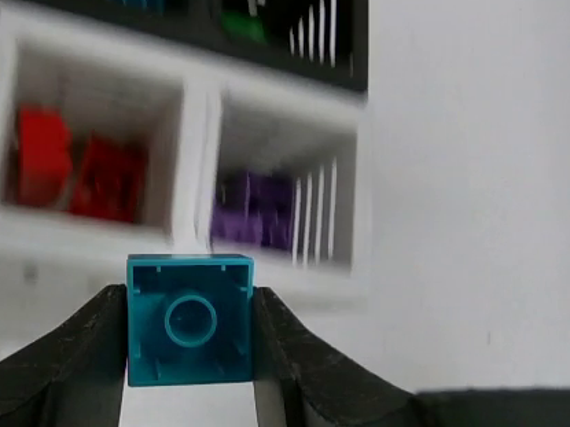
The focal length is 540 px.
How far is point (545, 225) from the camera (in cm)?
50.3
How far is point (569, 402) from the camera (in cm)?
3.3
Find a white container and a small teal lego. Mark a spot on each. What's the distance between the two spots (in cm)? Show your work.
White container: pixel (209, 114), depth ≈ 25.1 cm
Small teal lego: pixel (187, 299), depth ≈ 13.0 cm
Offset across the image ≈ 7.3 cm
Depth offset = 25.1 - 13.0 = 12.1 cm
Distance = √(offset across the image² + depth offset²) = √(7.3² + 12.1²) = 14.1 cm
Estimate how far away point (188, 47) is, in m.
0.25
